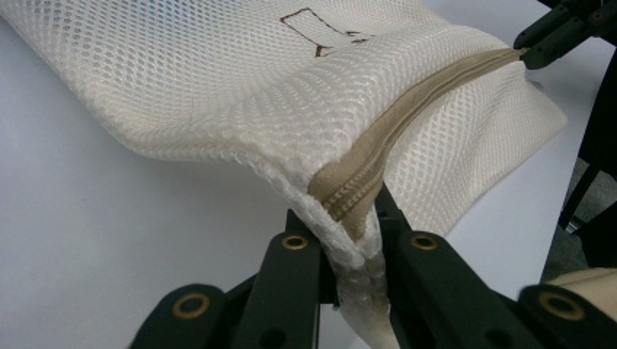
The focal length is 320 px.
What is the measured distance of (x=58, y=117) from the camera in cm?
16.2

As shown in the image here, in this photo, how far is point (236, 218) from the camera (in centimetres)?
15.7

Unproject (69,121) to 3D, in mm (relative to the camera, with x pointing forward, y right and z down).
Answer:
(162, -124, -27)

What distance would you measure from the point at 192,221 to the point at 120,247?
32mm

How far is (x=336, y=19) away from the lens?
257 mm

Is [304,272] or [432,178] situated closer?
[304,272]

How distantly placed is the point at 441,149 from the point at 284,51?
124mm

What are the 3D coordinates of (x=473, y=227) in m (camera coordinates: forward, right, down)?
(0.190, 0.101, 0.033)

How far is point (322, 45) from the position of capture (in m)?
0.232

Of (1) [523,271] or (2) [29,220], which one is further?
(1) [523,271]

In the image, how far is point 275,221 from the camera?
0.160 m

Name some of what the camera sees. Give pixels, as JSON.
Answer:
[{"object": "zipper", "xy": [406, 115]}]

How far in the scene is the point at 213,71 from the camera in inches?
7.33

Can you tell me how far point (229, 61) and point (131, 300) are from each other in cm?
14.1

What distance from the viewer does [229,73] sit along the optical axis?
19.0 centimetres

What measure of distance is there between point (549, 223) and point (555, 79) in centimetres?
20.2

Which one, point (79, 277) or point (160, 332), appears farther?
point (79, 277)

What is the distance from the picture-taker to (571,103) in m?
0.303
